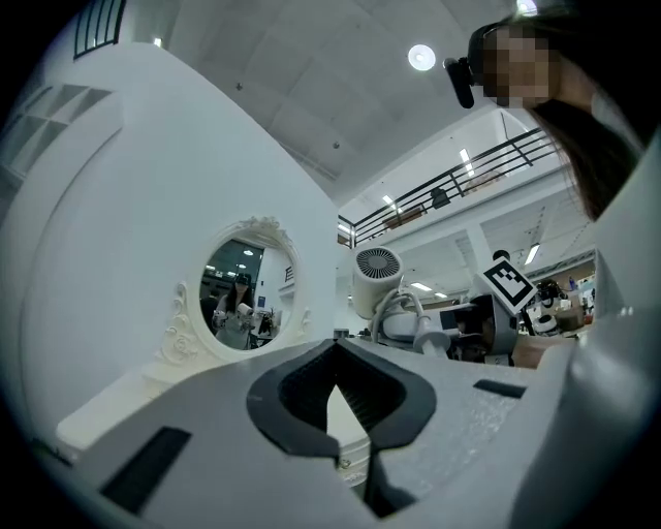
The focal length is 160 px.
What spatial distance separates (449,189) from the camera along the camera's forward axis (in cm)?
247.5

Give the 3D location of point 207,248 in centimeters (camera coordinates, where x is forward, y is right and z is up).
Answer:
(56.7, -53.4, 6.5)

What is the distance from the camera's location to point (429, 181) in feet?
9.70

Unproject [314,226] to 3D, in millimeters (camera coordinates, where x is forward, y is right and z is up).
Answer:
(1041, -115, 250)

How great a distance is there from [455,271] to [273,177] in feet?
15.05

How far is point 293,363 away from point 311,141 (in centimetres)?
513.8

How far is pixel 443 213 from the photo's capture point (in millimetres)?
2179

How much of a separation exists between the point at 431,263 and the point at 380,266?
3839 millimetres

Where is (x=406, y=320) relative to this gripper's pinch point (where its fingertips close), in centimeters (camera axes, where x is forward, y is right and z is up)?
(3.7, 6.9, -0.6)

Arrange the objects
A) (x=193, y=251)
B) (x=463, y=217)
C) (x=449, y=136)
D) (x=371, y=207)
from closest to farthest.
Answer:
(x=193, y=251) < (x=463, y=217) < (x=449, y=136) < (x=371, y=207)

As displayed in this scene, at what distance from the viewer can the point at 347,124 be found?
330.0 centimetres

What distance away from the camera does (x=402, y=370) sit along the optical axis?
62 millimetres

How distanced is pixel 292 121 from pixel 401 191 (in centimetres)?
378.5

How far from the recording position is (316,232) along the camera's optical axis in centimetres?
103.5

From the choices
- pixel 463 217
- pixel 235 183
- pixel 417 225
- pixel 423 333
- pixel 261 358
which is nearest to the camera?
pixel 261 358

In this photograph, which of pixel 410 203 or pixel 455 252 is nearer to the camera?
pixel 455 252

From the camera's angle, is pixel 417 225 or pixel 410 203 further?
pixel 410 203

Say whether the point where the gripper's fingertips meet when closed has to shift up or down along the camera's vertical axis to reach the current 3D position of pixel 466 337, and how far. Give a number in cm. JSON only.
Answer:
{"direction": "down", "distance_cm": 2.3}

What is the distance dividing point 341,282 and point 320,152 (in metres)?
3.87

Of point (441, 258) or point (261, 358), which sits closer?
point (261, 358)

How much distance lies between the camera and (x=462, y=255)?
2.78 meters

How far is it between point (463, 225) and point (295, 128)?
458.9 cm

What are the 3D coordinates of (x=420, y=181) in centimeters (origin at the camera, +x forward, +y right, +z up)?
(394.7, 264.7, 243.8)

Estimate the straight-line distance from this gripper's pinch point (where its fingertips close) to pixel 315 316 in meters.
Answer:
0.77

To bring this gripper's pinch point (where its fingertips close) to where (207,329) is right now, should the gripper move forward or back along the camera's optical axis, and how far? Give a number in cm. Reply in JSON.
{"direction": "forward", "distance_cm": 37.7}

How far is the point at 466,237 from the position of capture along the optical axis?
214.2 cm

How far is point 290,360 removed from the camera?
7.5 cm
